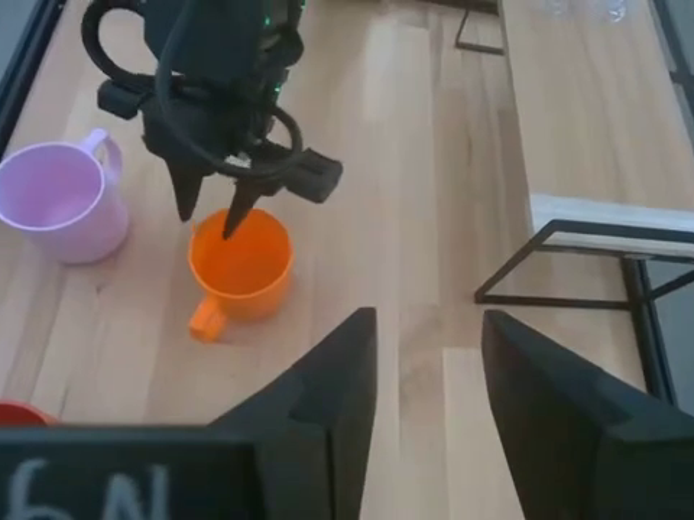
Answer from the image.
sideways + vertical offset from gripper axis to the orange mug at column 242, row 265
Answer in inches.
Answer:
Move 6.5 inches to the left and 4.6 inches down.
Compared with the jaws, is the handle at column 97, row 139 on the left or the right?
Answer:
The answer is left.
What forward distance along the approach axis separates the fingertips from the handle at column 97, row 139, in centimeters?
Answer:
33.6 centimeters along the approach axis.
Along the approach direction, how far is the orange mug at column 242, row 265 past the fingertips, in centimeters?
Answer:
About 35.0 centimeters along the axis.
